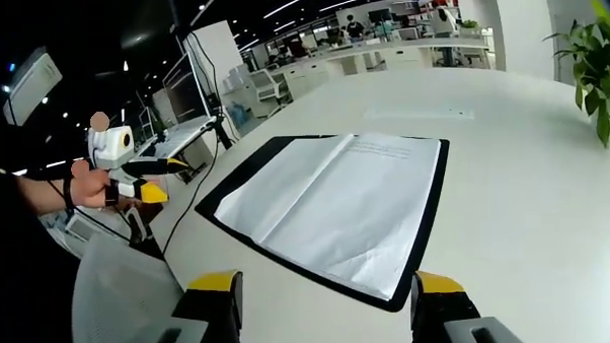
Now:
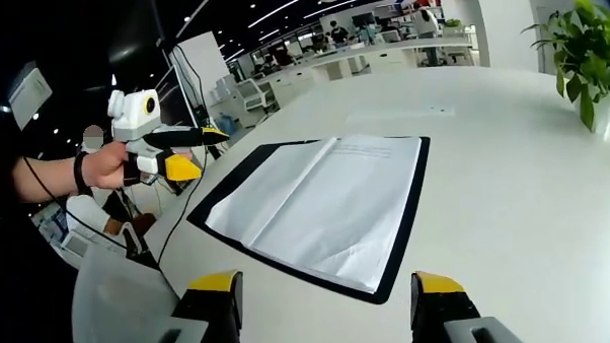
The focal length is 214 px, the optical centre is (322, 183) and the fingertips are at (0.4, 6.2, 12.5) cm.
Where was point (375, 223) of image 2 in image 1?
[393, 227]
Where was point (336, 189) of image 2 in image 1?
[353, 189]
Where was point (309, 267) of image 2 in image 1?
[323, 270]
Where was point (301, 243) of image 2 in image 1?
[315, 243]
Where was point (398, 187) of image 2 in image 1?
[417, 190]
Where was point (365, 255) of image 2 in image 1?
[382, 261]
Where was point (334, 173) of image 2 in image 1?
[351, 171]
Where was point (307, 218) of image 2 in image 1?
[321, 218]
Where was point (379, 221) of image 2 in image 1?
[397, 226]
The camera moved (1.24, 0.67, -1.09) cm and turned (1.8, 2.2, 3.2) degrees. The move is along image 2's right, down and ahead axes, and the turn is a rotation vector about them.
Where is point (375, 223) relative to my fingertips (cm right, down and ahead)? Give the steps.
Match in image 1: (393, 227)
Lens distortion: too large to triangulate
Depth ≈ 25.0 cm
Right of the camera ≈ 6.4 cm
Down from the camera ≈ 4.8 cm
From the fingertips = (right, down, depth) - fingertips = (6.4, 4.8, 25.0) - (0.4, 6.2, 12.5) = (6.0, -1.4, 12.5) cm
Between the fingers? no
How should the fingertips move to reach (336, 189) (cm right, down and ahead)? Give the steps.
Match in image 1: (353, 189)
Lens distortion: small
With the camera's turn undone = (353, 189) rotated by (-1.8, -2.2, -3.2) degrees = (345, 194)
Disparity in x = 345 - 336 = 9 px, too small to triangulate
Depth ≈ 32.9 cm
Right of the camera = (x - centre x) × depth / focal length = (336 - 322) × 32.9 / 214 = 2.2 cm
Down from the camera = (y - centre y) × depth / focal length = (189 - 183) × 32.9 / 214 = 0.9 cm
From the fingertips = (right, down, depth) - fingertips = (2.2, 0.9, 32.9) - (0.4, 6.2, 12.5) = (1.8, -5.3, 20.4) cm
Between the fingers? no
